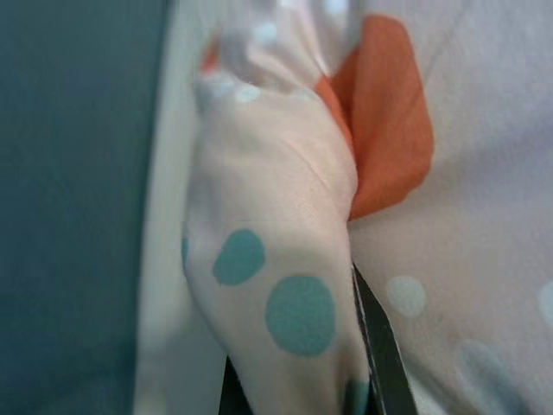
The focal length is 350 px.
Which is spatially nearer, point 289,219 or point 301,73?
point 289,219

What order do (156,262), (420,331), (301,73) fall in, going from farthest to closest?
(156,262)
(301,73)
(420,331)

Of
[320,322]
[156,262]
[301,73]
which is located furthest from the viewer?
[156,262]

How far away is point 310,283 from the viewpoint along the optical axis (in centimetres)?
6.6

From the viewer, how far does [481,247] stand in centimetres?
8.2

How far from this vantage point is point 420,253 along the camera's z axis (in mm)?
88

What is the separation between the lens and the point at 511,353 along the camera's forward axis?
0.239 feet

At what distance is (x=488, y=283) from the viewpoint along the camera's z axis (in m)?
0.079

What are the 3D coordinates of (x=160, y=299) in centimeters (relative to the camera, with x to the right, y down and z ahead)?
(-9.5, 7.1, 27.4)

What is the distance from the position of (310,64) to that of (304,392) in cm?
9.0

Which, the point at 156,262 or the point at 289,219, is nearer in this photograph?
the point at 289,219

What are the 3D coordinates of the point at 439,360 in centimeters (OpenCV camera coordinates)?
(3.6, 3.5, 8.2)

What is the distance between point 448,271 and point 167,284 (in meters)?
0.239

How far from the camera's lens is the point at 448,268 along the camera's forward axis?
0.276 feet

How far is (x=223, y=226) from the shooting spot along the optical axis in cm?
7.5

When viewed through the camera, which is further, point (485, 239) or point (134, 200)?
point (134, 200)

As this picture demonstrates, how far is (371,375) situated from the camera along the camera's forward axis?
0.202 ft

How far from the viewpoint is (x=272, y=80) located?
0.106m

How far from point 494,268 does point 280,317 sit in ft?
0.167

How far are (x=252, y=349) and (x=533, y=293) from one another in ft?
0.203

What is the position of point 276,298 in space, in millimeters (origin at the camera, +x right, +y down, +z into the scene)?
(-1, 17, 65)

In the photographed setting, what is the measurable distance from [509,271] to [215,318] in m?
0.064
